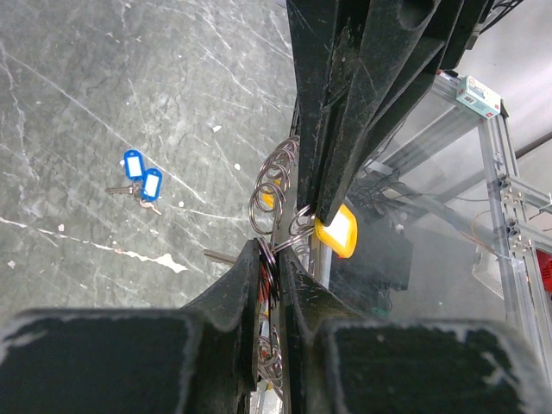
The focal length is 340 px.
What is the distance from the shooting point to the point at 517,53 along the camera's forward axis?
3.038ft

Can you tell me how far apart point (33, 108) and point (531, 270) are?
3.026 ft

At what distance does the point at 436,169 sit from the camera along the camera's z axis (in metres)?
0.793

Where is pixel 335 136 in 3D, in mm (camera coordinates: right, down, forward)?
(20, -25, 115)

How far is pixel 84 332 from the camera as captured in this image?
0.110 feet

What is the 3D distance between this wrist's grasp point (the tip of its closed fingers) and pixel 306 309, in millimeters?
69

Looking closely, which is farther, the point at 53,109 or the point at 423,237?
the point at 423,237

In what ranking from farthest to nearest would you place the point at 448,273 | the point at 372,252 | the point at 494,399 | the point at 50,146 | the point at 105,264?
the point at 448,273 → the point at 372,252 → the point at 50,146 → the point at 105,264 → the point at 494,399

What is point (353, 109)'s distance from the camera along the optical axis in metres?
0.105

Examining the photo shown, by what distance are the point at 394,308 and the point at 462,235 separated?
10.57 inches

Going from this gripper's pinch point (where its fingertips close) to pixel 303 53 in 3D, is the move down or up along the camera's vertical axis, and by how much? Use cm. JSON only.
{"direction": "up", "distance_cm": 6.7}

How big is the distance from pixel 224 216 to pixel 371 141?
1.167 feet

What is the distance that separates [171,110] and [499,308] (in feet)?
2.267

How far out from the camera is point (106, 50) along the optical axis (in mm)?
508

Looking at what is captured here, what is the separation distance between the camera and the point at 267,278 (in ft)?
0.407

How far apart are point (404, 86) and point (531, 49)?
1.102m

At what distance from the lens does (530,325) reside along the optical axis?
630 mm

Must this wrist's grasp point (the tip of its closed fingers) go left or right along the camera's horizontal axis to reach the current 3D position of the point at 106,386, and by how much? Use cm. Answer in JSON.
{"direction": "left", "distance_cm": 1.7}

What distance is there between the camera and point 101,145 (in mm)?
447

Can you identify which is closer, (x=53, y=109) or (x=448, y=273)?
(x=53, y=109)

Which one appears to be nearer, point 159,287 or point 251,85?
point 159,287

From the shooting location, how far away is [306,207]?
0.133 m

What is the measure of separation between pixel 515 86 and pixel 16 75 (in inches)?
48.61

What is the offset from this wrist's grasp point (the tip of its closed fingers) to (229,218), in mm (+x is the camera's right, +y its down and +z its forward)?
(-65, -5, 327)

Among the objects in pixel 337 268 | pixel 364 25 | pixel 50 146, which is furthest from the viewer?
pixel 337 268

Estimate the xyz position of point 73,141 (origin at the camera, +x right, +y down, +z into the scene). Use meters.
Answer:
(-0.262, -0.089, 0.435)

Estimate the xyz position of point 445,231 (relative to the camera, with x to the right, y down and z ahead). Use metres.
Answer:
(0.343, 0.045, 0.677)
